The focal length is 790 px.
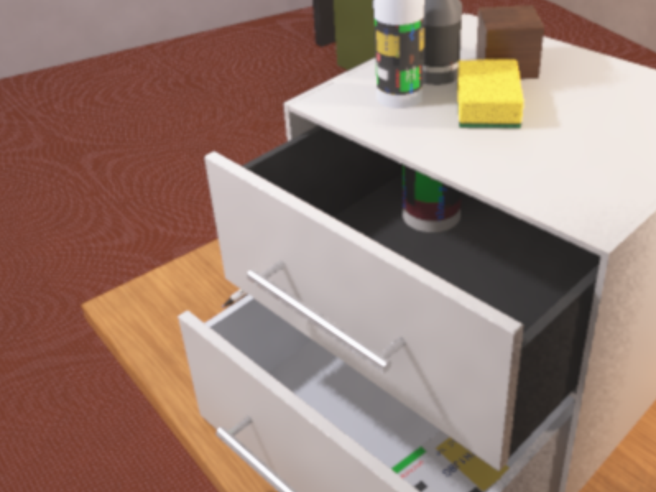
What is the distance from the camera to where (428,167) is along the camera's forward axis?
71.2 cm

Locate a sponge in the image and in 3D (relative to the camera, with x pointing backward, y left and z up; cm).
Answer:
(489, 94), at (-74.8, -15.4, 14.4)

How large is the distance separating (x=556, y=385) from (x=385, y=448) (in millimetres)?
259

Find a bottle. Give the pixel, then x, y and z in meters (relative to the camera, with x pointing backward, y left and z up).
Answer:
(398,32), at (-0.748, -0.068, 0.204)

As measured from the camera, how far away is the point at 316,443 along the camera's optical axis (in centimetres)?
72.7

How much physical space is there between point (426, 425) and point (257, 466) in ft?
0.71

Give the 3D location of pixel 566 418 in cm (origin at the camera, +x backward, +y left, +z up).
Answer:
(-73.6, -21.9, -15.8)

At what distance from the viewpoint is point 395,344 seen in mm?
655

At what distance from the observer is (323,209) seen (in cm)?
91.3

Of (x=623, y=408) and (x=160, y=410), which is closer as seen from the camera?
(x=623, y=408)

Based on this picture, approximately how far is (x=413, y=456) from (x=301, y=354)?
230 mm

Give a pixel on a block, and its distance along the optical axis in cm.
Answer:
(512, 37), 80.3 cm

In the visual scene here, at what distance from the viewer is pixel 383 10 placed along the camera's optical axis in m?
0.74

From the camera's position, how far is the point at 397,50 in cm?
75.9

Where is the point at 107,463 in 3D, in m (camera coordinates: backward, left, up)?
(-1.996, 0.539, -0.529)

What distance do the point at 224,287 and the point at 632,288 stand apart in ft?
1.94

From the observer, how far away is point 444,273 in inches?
33.13

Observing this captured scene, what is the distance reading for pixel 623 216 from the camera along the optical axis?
63.9cm
